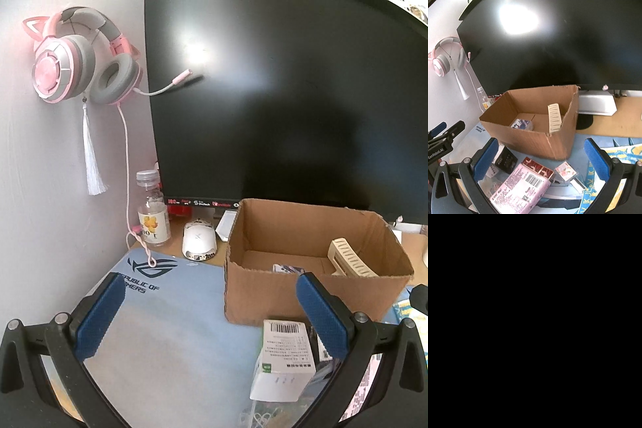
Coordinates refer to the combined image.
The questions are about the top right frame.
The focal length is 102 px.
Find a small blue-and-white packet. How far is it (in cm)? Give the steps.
Pixel: (521, 124)
Opposite edges: (513, 123), (533, 125)
Apparent size = √((533 − 513)² + (125 − 123)²) = 20 px
Physical size ≈ 6.0 cm
Distance from the camera = focal length × physical size ÷ apparent size = 102 × 6.0 ÷ 20 = 30.6 cm
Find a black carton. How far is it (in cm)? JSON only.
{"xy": [507, 160], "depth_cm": 18.9}
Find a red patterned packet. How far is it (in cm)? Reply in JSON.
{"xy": [537, 167], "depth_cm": 17.9}
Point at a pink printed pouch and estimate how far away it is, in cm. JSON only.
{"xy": [520, 189], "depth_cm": 12.7}
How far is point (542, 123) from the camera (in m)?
0.310
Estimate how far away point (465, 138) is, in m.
0.352
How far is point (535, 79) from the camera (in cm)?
27.7
